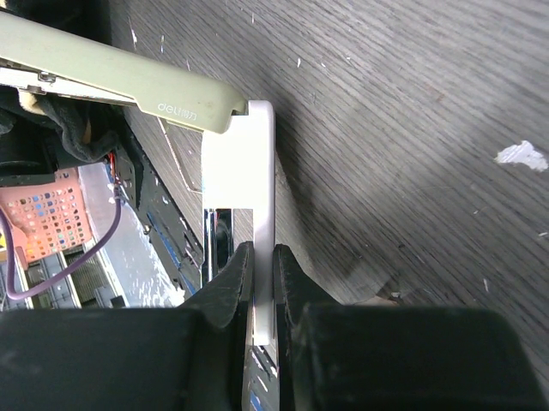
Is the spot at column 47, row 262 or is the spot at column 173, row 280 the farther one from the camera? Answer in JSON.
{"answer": "spot at column 47, row 262"}
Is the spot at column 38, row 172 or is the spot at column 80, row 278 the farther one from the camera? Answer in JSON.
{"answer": "spot at column 80, row 278"}
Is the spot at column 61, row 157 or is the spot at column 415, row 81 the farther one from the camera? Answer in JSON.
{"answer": "spot at column 61, row 157"}
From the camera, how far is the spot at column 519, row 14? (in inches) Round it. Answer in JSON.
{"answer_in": 3}
